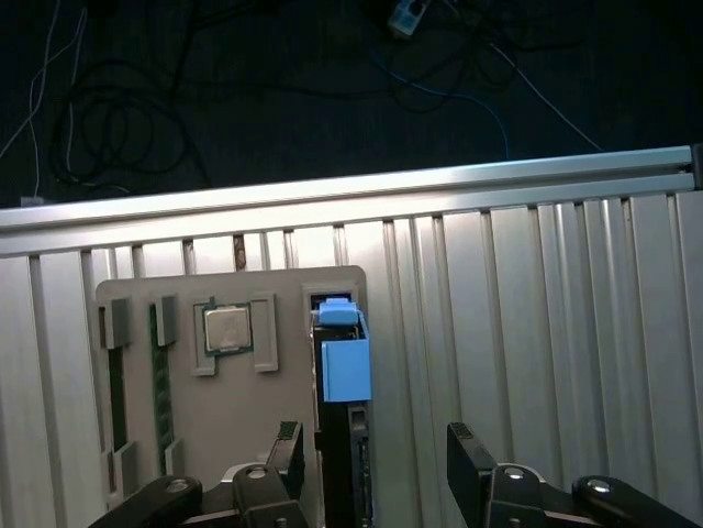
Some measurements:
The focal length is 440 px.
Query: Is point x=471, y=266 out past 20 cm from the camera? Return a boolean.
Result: true
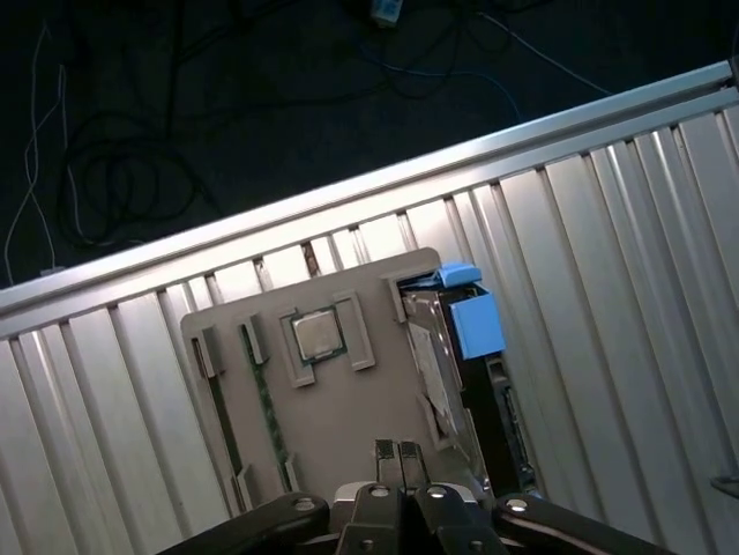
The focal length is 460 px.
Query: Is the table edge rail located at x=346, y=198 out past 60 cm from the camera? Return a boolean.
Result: false
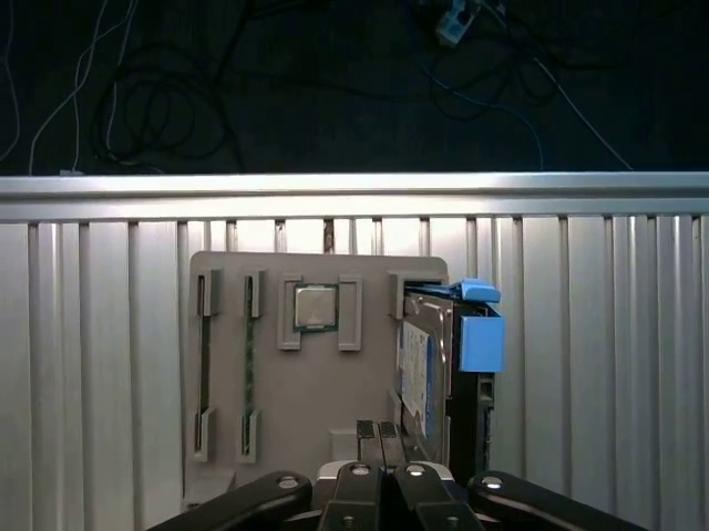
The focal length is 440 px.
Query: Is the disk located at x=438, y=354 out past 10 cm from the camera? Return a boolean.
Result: true
